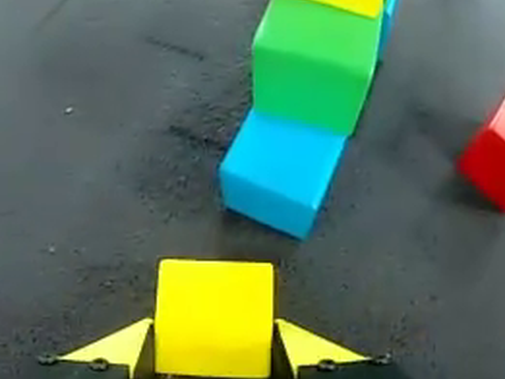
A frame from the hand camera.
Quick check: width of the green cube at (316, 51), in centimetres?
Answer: roughly 3.1 centimetres
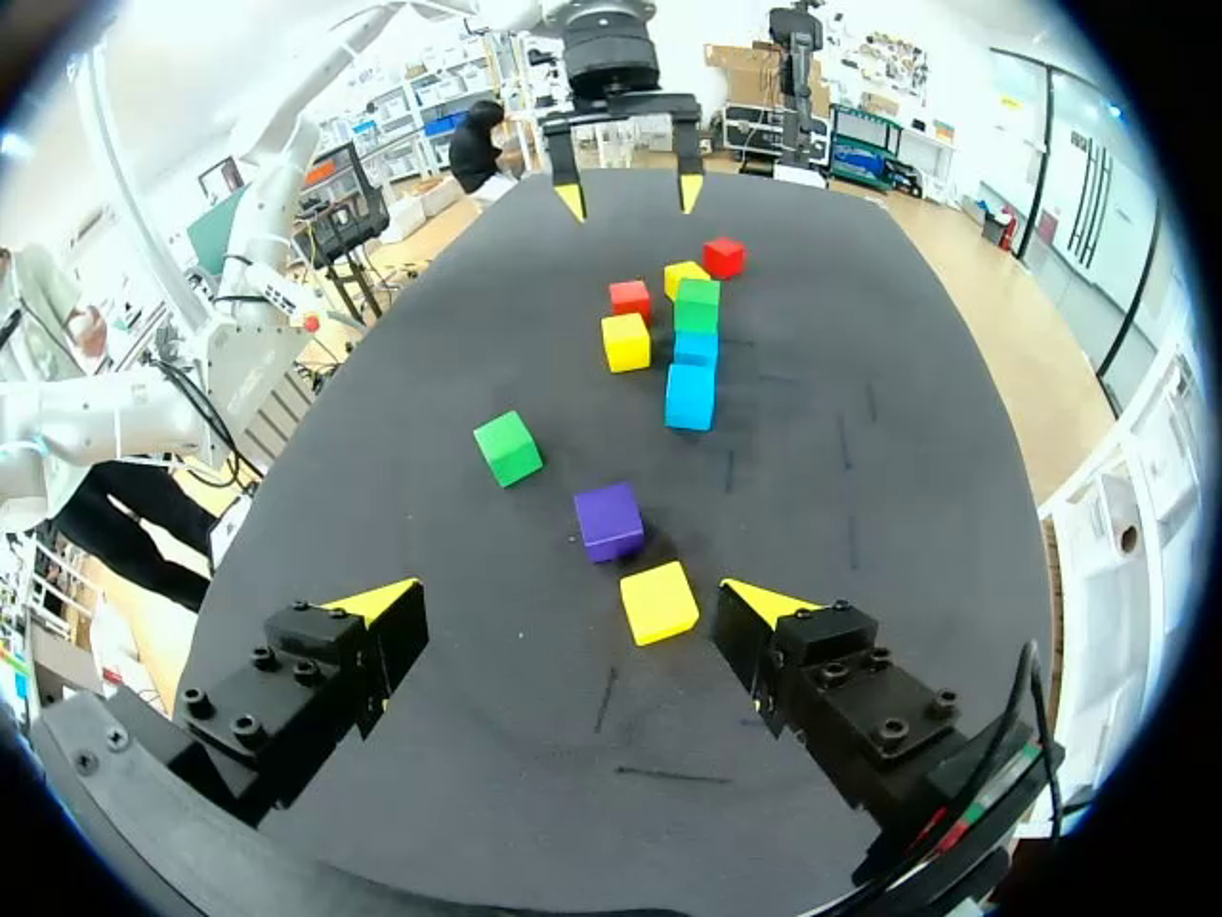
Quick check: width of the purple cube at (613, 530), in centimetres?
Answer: roughly 3.0 centimetres
